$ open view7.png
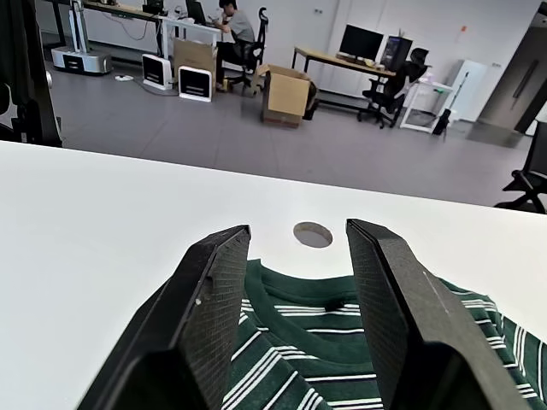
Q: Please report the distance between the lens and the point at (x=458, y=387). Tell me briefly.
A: 55 millimeters from the camera.
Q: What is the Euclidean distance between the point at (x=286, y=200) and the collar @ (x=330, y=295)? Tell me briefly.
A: Estimated: 173 millimeters.
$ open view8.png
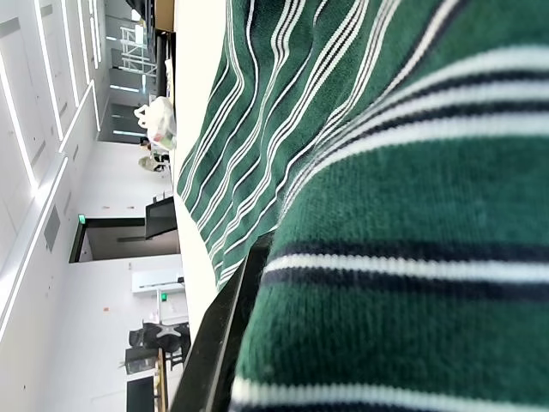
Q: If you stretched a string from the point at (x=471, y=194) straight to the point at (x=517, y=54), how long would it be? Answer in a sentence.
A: My estimate is 36 millimeters.
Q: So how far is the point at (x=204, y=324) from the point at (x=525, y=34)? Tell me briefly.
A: Looks like 106 millimeters.
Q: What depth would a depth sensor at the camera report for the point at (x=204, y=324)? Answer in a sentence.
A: Its depth is about 65 millimeters.
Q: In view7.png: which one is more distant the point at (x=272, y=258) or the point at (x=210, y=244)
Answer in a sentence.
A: The point at (x=272, y=258) is further.
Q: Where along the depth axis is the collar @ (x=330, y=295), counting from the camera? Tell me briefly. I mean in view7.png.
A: Roughly 264 millimeters from the viewpoint.
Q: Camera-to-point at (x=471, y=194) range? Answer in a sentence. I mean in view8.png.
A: I'd say 66 millimeters.
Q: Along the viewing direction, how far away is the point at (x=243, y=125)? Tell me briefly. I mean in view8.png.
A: Roughly 188 millimeters.
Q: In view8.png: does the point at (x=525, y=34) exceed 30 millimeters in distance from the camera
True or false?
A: True.
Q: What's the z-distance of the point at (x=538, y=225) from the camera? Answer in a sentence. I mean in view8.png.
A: The point at (x=538, y=225) sits about 62 millimeters away.
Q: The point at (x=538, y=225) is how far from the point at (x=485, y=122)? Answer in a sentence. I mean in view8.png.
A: They're about 28 millimeters apart.
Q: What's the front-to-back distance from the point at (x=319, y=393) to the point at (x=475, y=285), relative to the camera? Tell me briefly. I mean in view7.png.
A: Approximately 139 millimeters.
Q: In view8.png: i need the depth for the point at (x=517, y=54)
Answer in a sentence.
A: The point at (x=517, y=54) sits about 63 millimeters away.
